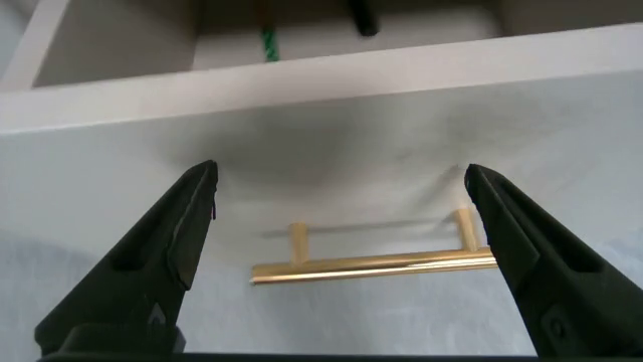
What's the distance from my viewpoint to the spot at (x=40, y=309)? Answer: 69.6 cm
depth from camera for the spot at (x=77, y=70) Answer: 17.3 cm
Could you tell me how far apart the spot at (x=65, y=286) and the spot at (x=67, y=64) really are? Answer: 74.5 cm
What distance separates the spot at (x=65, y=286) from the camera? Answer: 70.6 cm
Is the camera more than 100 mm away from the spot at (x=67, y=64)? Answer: yes
